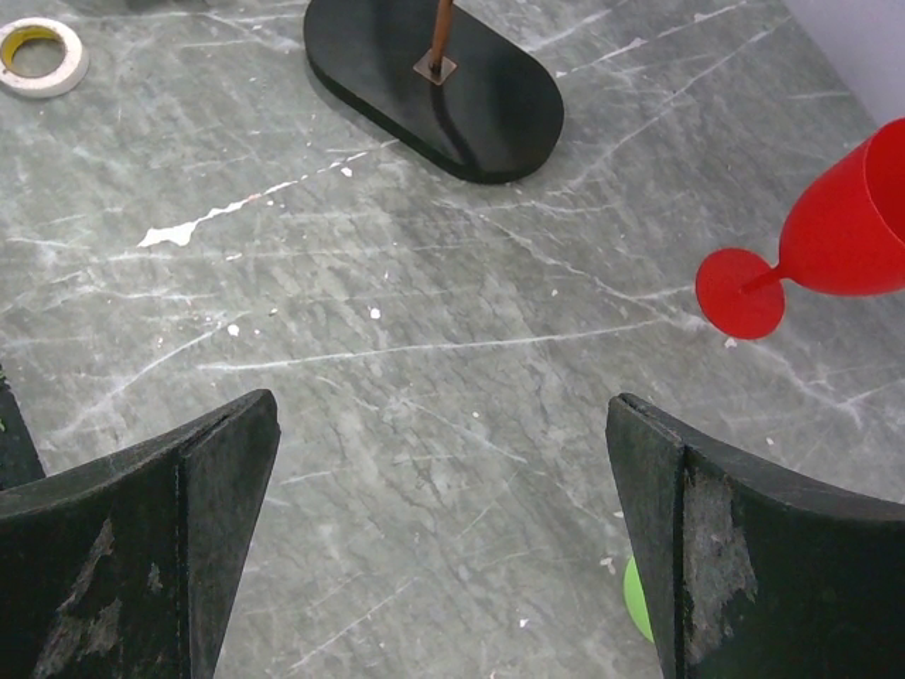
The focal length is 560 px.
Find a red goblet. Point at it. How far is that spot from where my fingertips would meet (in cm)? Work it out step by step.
Where the fingertips would meet: at (451, 398), depth ≈ 14.9 cm
Red goblet: at (843, 232), depth ≈ 28.7 cm
Ahead = object depth − fingertip depth = 28.7 − 14.9 = 13.8 cm
Right of the fingertips ≈ 20.1 cm
Down from the fingertips ≈ -7.0 cm
Total distance = √(ahead² + right² + down²) = √(13.8² + 20.1² + (-7.0)²) = 25.4 cm
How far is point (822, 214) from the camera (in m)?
0.300
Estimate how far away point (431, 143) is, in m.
0.410
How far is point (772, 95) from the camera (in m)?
0.490
